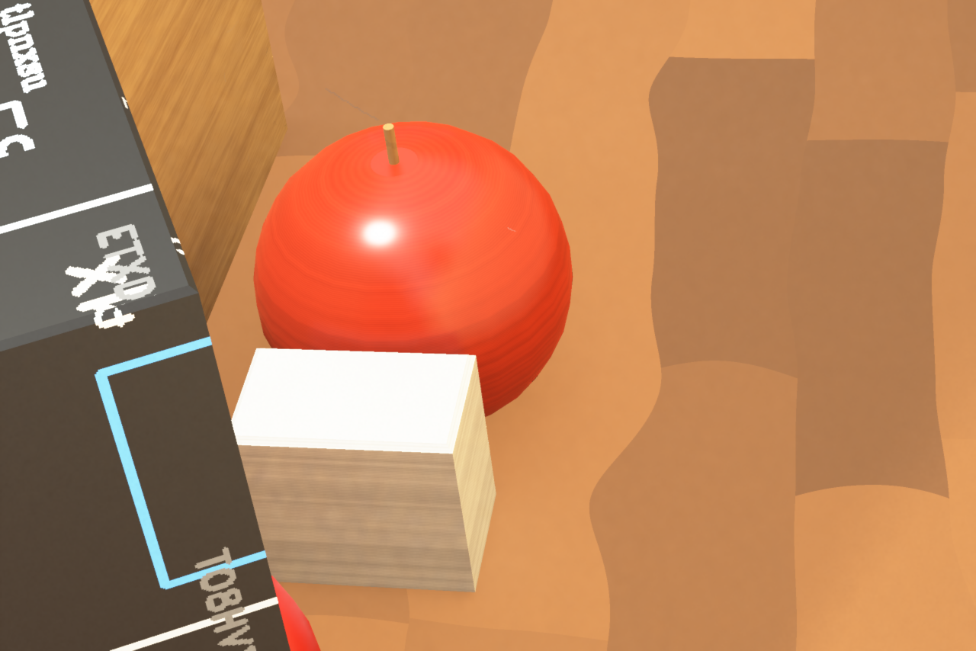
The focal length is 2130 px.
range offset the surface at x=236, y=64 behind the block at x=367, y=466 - 12 cm.
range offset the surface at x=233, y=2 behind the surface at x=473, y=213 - 9 cm.
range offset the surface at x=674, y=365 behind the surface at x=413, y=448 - 8 cm.
